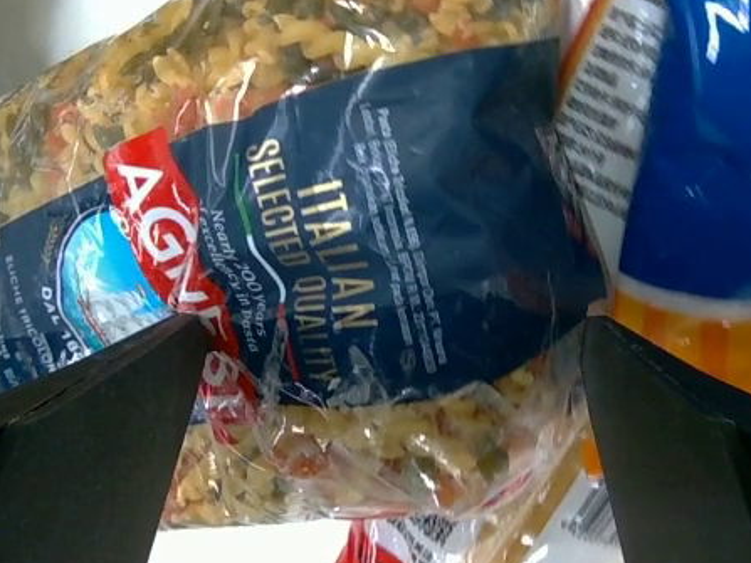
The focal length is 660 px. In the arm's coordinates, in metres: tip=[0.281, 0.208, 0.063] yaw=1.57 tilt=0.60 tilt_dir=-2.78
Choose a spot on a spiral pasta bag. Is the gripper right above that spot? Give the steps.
Spiral pasta bag: at (296, 162)
Going straight down, the gripper lands at: (388, 330)
Gap right in the image ≈ -0.012 m
Gap up in the image ≈ 0.042 m
Image right, in the arm's axes = (cos(yaw), sin(yaw)) = (cos(1.57), sin(1.57)) = (0.001, 1.000)
Image up, in the arm's axes = (-sin(yaw), cos(yaw)) = (-1.000, 0.001)
Move = gap right × image right + gap up × image up = -0.012 × (0.001, 1.000) + 0.042 × (-1.000, 0.001) = (-0.042, -0.012) m
Goal = tip + move = (0.281, 0.208) + (-0.042, -0.012) = (0.239, 0.196) m
Length of the move = √((-0.042)² + (-0.012)²) = 0.044 m
Lined up (within 0.02 m)? 0.044 ≥ 0.02, so no
